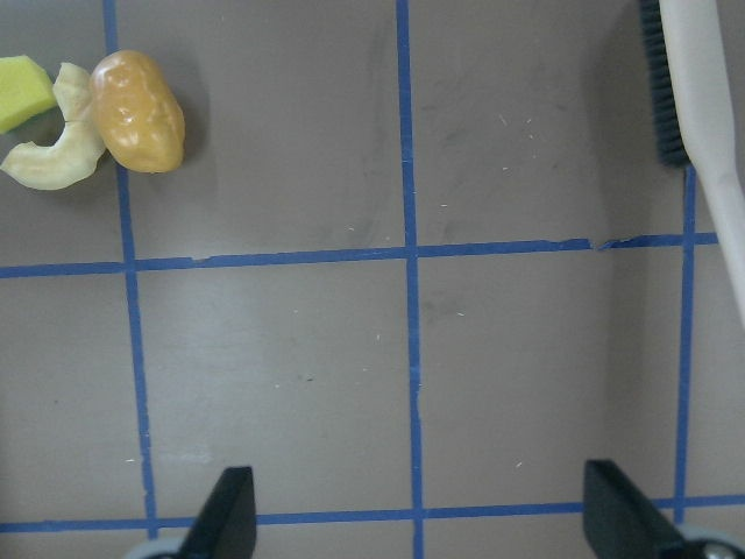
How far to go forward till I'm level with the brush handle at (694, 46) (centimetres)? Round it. 26 centimetres
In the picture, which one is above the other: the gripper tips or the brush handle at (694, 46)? the brush handle at (694, 46)
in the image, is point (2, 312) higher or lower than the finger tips higher
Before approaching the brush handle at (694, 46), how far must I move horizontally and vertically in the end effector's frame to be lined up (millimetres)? right by 219 millimetres, up by 205 millimetres
